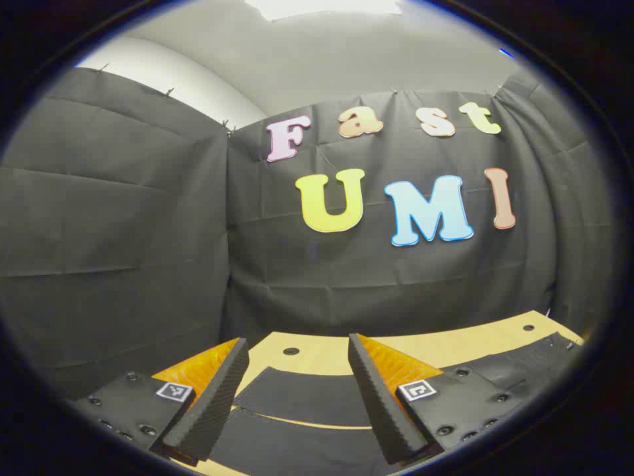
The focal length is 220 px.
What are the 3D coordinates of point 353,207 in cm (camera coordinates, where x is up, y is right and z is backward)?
(17.5, 18.6, -104.2)

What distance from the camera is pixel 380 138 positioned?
3.351 feet

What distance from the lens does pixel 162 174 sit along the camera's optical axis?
0.929m

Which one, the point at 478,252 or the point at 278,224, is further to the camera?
the point at 278,224

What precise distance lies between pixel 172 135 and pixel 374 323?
1747mm

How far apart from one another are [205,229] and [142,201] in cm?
48.8

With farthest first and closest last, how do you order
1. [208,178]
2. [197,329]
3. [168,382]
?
[208,178], [197,329], [168,382]

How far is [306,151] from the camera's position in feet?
3.908

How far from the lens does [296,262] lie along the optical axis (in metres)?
1.145

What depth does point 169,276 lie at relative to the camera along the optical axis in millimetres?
932

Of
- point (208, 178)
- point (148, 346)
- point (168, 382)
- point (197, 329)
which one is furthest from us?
point (208, 178)

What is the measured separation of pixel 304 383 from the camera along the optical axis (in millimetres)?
472

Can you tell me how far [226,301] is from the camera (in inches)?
51.80

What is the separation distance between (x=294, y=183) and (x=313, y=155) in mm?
229

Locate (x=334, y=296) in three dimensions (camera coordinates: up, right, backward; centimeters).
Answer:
(-33.8, 9.4, -104.0)

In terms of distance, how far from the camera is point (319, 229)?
110.3 centimetres

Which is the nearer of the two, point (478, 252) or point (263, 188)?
point (478, 252)

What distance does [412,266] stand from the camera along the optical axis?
910 mm

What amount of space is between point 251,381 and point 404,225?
0.945 metres

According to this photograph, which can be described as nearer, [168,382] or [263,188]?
[168,382]

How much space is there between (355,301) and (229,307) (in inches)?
35.00

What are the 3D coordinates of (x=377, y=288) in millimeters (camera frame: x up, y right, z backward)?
(-273, 295, -963)

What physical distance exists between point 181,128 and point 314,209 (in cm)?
114.2
